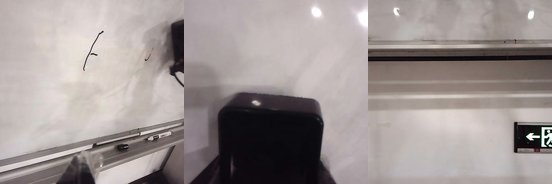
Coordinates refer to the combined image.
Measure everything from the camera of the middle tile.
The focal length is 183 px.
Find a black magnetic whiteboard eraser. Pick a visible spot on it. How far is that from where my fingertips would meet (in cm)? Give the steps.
Where the fingertips would meet: at (268, 163), depth ~ 9.6 cm
Black magnetic whiteboard eraser: at (270, 136), depth ~ 9.6 cm
Forward = object depth - fingertip depth = 9.6 - 9.6 = 0.0 cm
Right of the fingertips ~ 0.1 cm
Down from the fingertips ~ -1.3 cm
Distance = sqrt(forward**2 + right**2 + down**2) = sqrt(0.0**2 + 0.1**2 + (-1.3)**2) = 1.3 cm
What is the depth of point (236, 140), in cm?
9.4
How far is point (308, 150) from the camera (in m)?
0.098
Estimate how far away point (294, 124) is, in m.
0.096
